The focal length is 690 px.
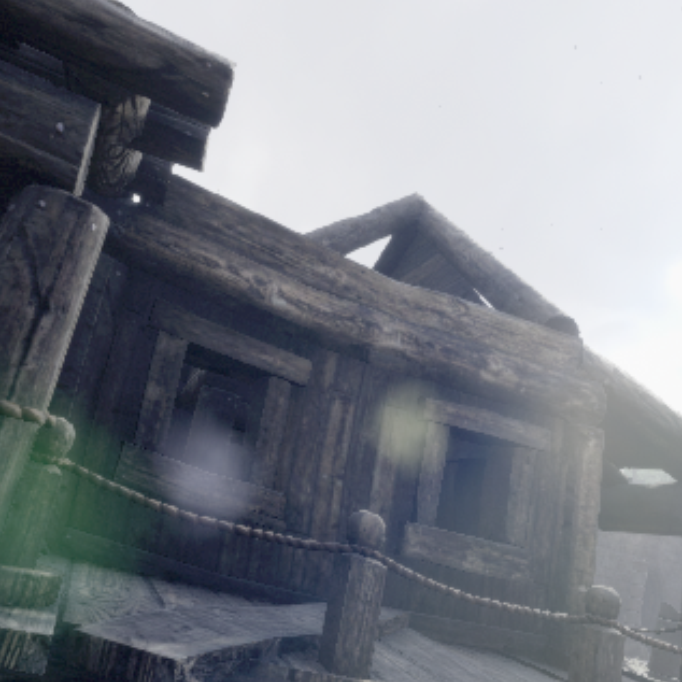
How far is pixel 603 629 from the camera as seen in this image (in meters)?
3.65

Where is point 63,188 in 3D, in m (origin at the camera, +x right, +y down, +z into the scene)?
(-1.26, -0.66, 3.23)

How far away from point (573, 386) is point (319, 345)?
2.54 metres

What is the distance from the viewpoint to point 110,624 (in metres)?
2.62

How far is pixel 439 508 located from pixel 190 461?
3.46 meters

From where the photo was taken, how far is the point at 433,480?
19.4ft

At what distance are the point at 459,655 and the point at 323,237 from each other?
6.01m

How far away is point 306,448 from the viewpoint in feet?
18.6

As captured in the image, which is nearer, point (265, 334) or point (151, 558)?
point (151, 558)

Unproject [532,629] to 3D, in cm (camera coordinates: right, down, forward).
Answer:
(176, 266, 604)

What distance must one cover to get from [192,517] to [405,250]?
9.22 m

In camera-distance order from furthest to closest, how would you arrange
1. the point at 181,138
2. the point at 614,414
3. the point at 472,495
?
1. the point at 472,495
2. the point at 614,414
3. the point at 181,138

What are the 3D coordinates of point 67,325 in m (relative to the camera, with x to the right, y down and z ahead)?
(-1.21, -0.05, 3.06)

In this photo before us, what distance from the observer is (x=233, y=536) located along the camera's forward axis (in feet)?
17.2

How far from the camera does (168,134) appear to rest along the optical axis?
4.10 metres

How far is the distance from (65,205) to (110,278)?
2.20 meters

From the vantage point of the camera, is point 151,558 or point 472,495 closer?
point 151,558

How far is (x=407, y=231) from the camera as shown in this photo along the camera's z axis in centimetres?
1168

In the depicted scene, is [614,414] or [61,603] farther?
[614,414]

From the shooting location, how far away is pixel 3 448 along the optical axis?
2715mm

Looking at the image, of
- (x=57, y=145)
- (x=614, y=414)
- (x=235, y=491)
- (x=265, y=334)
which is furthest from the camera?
(x=614, y=414)

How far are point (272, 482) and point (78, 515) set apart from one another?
4.87 ft

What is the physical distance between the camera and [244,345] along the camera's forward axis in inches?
220
